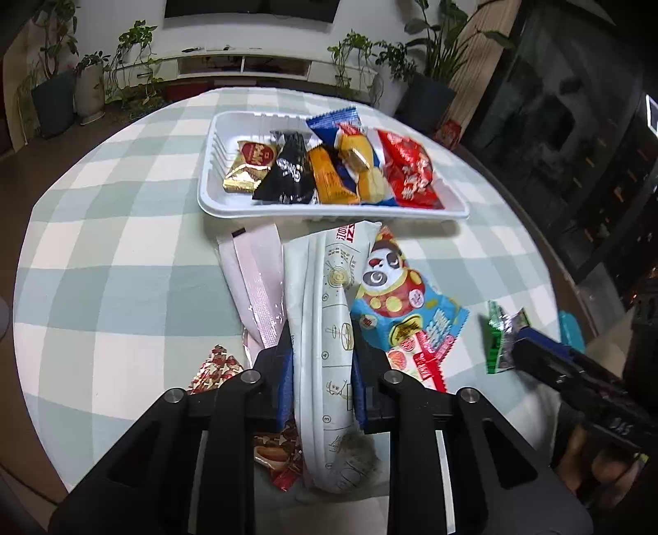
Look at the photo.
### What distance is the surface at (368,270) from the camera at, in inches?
approximately 6.3 in

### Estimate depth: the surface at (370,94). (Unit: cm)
approximately 173.5 cm

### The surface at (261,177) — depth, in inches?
approximately 8.5 in

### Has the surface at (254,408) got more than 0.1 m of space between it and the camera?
no

